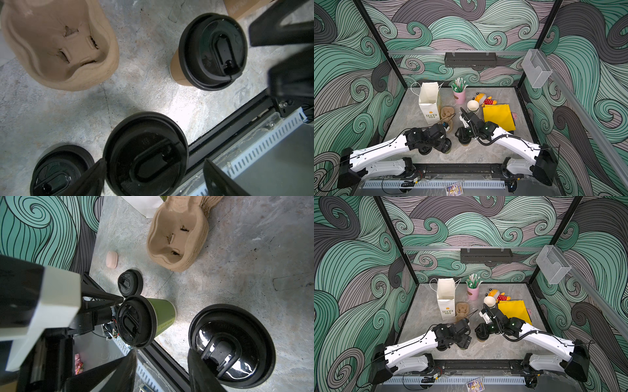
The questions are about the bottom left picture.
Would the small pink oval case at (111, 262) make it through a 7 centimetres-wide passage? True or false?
True.
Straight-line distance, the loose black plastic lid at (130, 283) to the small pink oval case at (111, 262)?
Around 13.1 centimetres.
